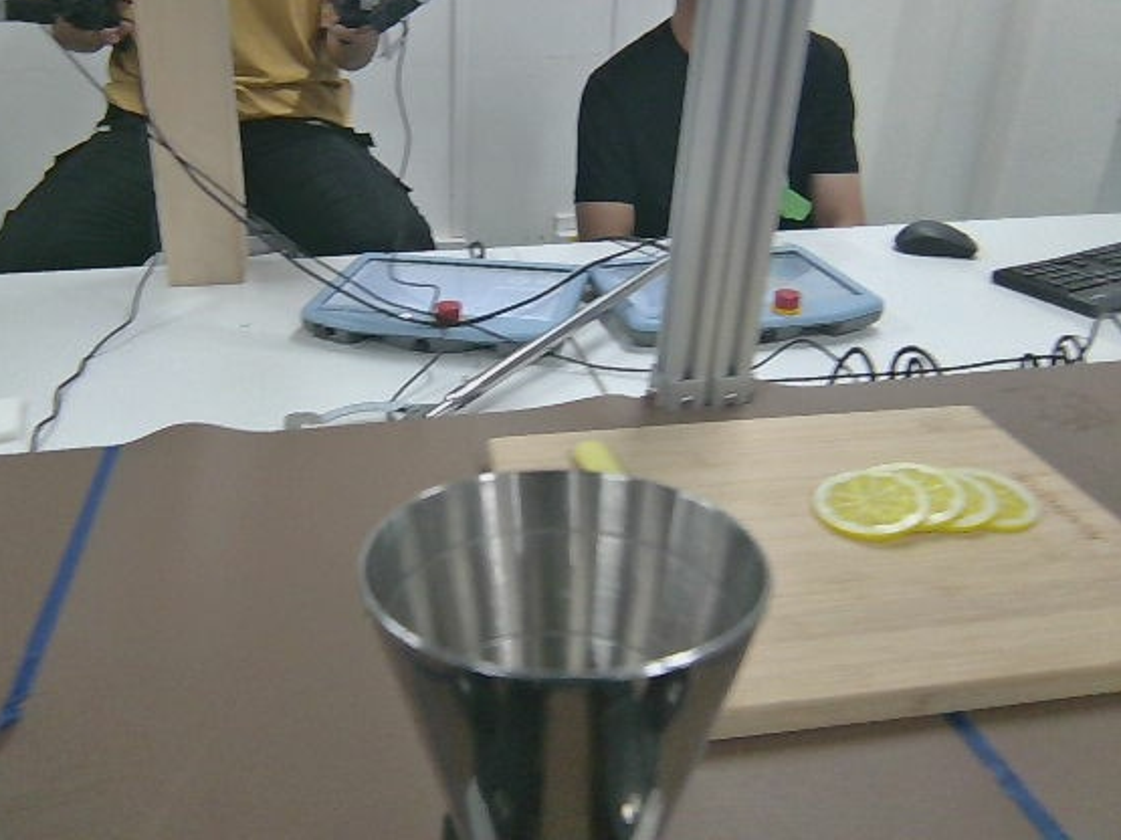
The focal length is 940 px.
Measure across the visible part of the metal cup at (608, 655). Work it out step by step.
Actual size: about 3.9 cm
Edges: (388, 655), (742, 655)
Size in the image = 742 - 388 = 354 px
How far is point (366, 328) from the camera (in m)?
1.00
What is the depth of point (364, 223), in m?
1.40
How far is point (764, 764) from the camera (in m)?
0.38
